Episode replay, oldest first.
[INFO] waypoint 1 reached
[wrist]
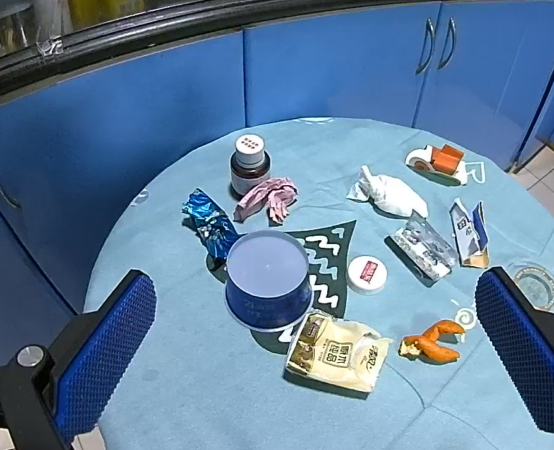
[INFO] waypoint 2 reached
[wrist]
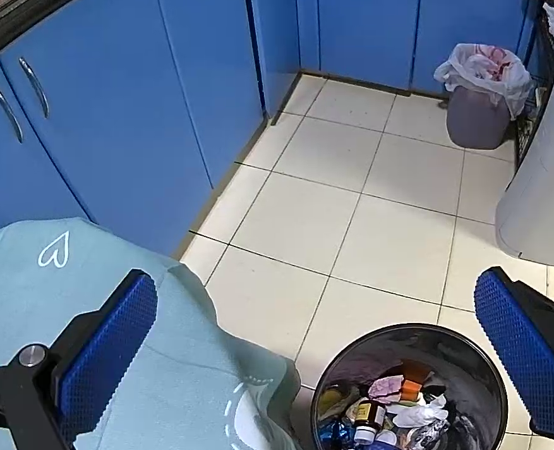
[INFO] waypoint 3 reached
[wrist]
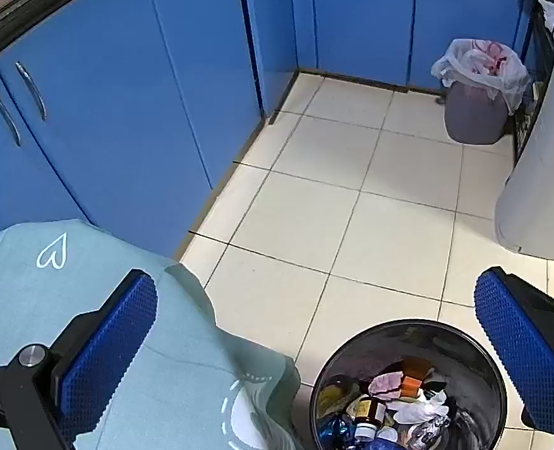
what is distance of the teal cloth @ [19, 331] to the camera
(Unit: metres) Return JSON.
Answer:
{"result_m": 0.329}
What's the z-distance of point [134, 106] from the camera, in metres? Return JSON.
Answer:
{"result_m": 0.751}
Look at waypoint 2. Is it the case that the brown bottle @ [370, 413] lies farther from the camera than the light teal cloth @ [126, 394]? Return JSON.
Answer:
{"result": true}
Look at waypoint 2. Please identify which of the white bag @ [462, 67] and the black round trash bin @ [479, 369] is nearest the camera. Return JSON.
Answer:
{"result": "black round trash bin"}
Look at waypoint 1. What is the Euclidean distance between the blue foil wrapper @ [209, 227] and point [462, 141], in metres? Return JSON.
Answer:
{"result_m": 0.815}
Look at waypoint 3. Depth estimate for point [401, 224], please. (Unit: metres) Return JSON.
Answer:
{"result_m": 1.073}
